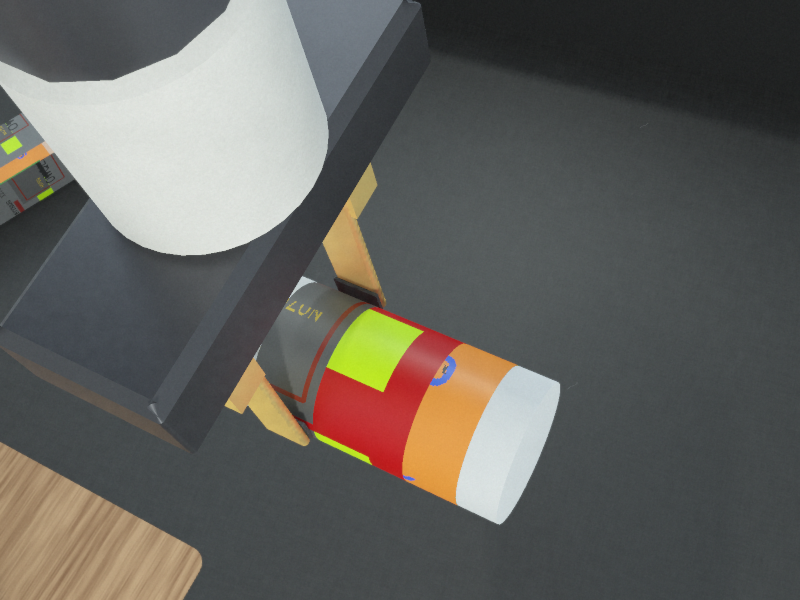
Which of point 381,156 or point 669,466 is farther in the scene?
point 381,156

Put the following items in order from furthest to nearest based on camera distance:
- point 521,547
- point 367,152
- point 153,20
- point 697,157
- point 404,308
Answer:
point 697,157 → point 404,308 → point 521,547 → point 367,152 → point 153,20

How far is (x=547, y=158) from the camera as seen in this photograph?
0.695 metres

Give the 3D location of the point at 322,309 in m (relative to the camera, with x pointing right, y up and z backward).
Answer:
(-0.027, -0.003, -0.350)

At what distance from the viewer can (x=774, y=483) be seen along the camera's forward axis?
1.937ft

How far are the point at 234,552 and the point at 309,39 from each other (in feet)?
1.297

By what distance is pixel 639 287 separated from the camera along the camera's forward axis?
0.649 m

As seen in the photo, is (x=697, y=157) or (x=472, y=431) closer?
(x=472, y=431)

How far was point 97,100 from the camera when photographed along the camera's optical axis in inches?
7.07

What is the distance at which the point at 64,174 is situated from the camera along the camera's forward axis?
2.255ft

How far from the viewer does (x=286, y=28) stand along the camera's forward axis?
0.667 feet

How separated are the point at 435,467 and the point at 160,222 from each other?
0.482 ft

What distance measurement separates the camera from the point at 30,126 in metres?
0.674

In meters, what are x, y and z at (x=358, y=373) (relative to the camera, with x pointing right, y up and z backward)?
(-0.014, -0.025, -0.336)

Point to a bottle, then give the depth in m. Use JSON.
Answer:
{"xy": [409, 398], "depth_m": 0.329}

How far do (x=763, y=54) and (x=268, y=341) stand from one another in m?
0.491

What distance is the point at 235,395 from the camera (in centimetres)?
28.2

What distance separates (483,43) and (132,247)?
54.9 cm
